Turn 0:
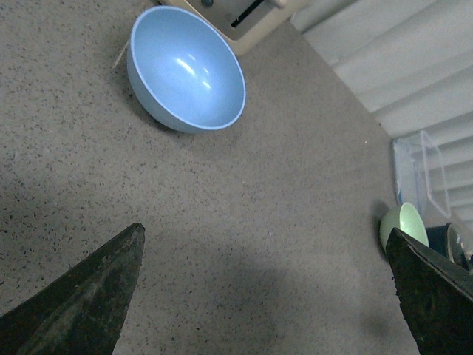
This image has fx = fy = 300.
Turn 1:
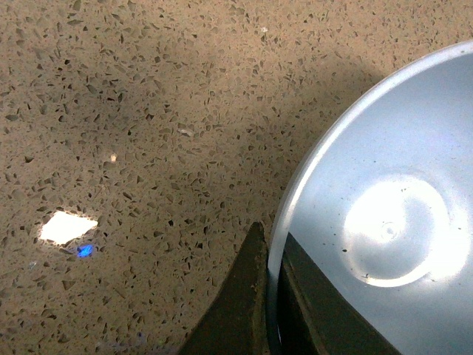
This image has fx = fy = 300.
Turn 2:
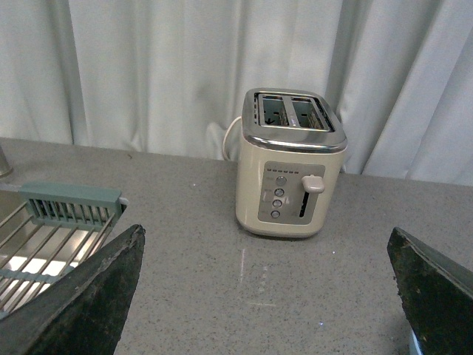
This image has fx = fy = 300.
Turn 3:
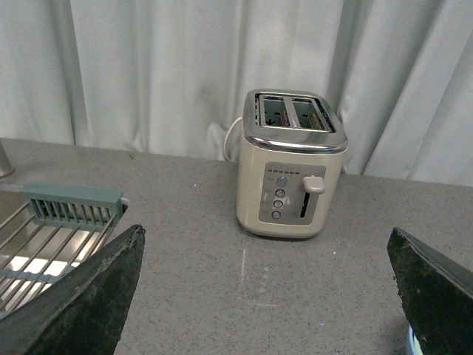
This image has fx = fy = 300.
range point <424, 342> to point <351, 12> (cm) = 57.8
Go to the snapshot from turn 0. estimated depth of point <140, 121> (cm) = 30.1
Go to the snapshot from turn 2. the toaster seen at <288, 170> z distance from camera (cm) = 40.8
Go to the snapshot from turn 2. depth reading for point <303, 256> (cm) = 46.2
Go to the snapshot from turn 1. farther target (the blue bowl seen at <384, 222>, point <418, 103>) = blue bowl seen at <384, 222>
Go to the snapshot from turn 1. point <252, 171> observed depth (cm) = 11.9
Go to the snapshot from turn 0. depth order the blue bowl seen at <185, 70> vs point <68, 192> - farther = blue bowl seen at <185, 70>
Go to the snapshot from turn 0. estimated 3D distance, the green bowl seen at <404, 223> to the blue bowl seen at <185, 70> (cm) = 50.2
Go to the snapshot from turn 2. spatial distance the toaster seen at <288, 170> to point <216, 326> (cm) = 22.1
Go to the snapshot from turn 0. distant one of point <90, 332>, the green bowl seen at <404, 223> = green bowl seen at <404, 223>
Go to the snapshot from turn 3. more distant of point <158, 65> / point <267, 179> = point <158, 65>
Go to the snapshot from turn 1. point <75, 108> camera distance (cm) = 9.8
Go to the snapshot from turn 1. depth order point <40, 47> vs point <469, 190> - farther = point <469, 190>
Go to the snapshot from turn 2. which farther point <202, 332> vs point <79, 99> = point <79, 99>
